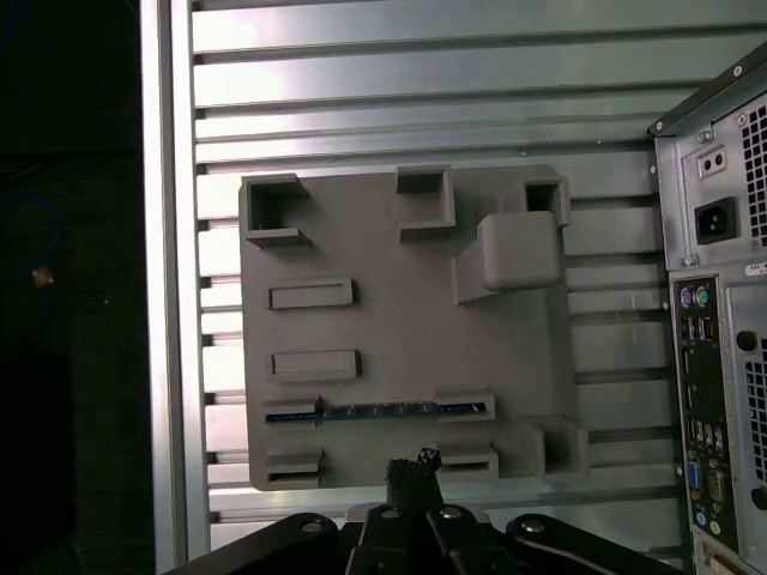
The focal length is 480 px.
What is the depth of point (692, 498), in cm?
29.6
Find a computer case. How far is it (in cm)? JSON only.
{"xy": [718, 240], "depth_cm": 28.1}
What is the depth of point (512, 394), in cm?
31.3
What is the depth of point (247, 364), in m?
0.32
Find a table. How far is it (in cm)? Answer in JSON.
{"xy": [360, 96], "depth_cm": 33.2}
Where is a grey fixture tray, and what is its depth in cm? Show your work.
Position in the image: (385, 265)
Edges: (245, 332), (568, 319)
Span in pixels = √((568 - 245)² + (332 - 319)²) = 323 px
Physical span ≈ 21.6 cm
Depth = focal length · physical span / span in pixels = 480 · 21.6 / 323 = 32.1 cm
